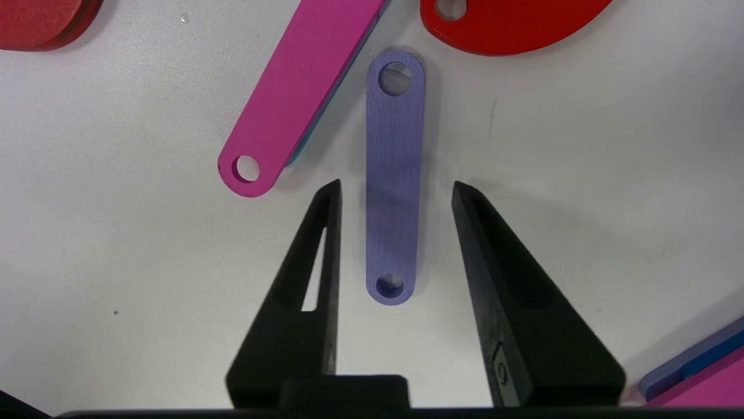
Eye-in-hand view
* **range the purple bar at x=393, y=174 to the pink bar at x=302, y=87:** 41 mm
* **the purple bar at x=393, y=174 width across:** 19 mm
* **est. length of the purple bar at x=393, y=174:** 89 mm
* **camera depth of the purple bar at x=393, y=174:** 127 mm
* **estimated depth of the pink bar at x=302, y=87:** 116 mm
